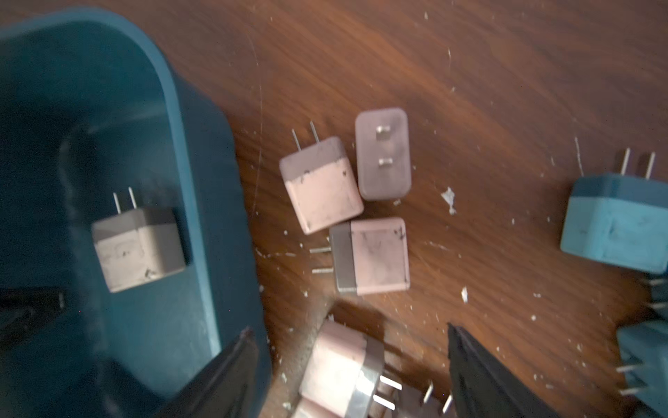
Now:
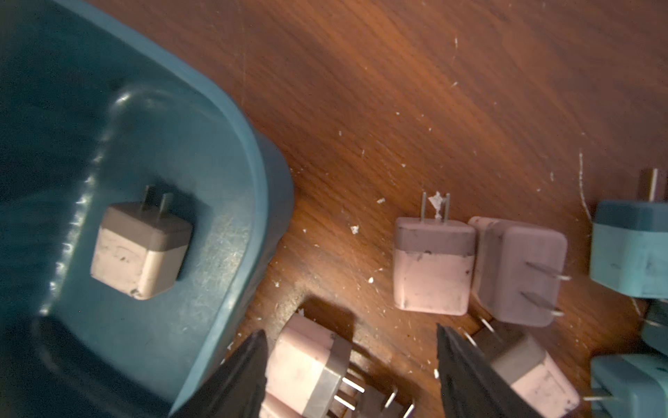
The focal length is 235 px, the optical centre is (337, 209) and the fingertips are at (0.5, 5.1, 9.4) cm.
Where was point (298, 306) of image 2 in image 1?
[328, 313]
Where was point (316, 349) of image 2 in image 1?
[352, 350]
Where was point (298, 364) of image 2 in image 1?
[336, 367]
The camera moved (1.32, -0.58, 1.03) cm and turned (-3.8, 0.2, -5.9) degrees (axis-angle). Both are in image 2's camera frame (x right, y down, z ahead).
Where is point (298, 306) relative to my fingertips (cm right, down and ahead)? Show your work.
Same point in image 1: (328, 313)
Lens distortion: small
Corrected for the turn = (328, 313) rotated by (3.8, -0.2, 5.9) degrees = (318, 293)
Shift in x = 318 - 298 = 20 px
Pixels from centre = 318 - 337 = -19 px
Depth = (focal length · move right - pixels from centre · move ahead) / shift = (235 · 1.32 - (-19) · 1.03) / 20 = (310.2 - (-19.57)) / 20 = 329.77 / 20 = 16.5 cm
Right of the camera ≈ -2.8 cm
Down from the camera ≈ 6.3 cm
From the fingertips = (right, down, depth) - fingertips = (-2.8, 6.3, 16.5) - (0.5, 5.1, 9.4) = (-3.3, 1.2, 7.1) cm
Between the fingers? no
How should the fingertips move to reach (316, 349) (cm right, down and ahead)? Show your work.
Same point in image 1: (352, 350)
Lens distortion: small, but non-square pixels can throw off triangulation
Estimated depth ≈ 13.6 cm
Right of the camera ≈ -1.3 cm
Down from the camera ≈ 7.6 cm
From the fingertips = (right, down, depth) - fingertips = (-1.3, 7.6, 13.6) - (0.5, 5.1, 9.4) = (-1.8, 2.5, 4.2) cm
Between the fingers? no
